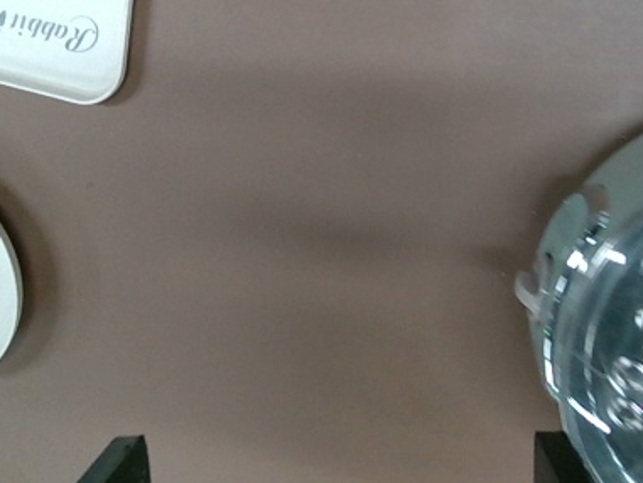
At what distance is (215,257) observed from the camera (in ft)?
1.699

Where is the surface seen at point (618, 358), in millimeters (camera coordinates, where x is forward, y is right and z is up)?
(356, 167, -66)

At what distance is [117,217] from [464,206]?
27.4 cm

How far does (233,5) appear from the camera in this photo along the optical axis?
1.488ft

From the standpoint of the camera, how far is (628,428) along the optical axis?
0.351 meters

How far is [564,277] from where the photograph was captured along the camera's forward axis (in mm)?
326

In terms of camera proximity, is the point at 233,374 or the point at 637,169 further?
the point at 233,374

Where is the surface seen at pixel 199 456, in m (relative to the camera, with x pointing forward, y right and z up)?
(0.582, -0.103, -0.184)

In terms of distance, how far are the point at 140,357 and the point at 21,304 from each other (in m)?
0.110

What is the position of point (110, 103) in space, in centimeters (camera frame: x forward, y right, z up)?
(50.5, -15.8, 10.4)

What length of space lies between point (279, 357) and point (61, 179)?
223 mm

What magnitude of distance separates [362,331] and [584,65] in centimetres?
24.8

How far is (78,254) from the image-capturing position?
0.556 meters

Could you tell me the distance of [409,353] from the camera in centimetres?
49.3

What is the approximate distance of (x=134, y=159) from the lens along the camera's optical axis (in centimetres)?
51.3

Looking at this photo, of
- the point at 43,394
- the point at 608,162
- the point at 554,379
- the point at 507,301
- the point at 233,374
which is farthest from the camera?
the point at 43,394

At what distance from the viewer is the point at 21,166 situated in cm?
54.6

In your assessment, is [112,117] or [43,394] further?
[43,394]

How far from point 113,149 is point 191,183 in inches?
2.66

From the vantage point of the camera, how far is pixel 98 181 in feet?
1.733

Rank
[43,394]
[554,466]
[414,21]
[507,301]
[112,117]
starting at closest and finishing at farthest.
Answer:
[554,466] → [414,21] → [507,301] → [112,117] → [43,394]

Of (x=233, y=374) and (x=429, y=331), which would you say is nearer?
(x=429, y=331)

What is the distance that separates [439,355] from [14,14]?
408 millimetres
